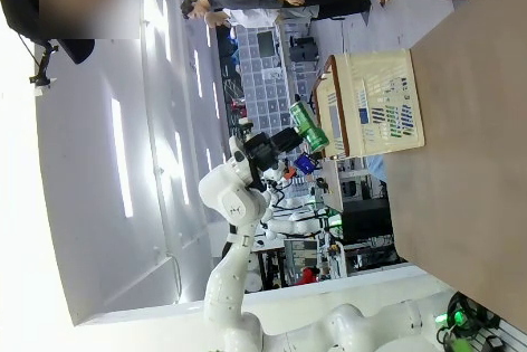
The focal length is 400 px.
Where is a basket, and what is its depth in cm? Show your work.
Pixel: (365, 92)
Opposite edges: (358, 53), (375, 153)
Apparent size = √((375 − 358)² + (153 − 53)²) = 101 px
Physical size ≈ 24.2 cm
Distance = focal length × physical size / apparent size = 400 × 24.2 / 101 = 95.8 cm
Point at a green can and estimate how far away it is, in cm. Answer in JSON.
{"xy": [305, 125], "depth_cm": 100.2}
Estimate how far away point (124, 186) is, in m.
3.242
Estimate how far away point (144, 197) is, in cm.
368.0
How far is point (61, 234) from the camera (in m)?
2.157
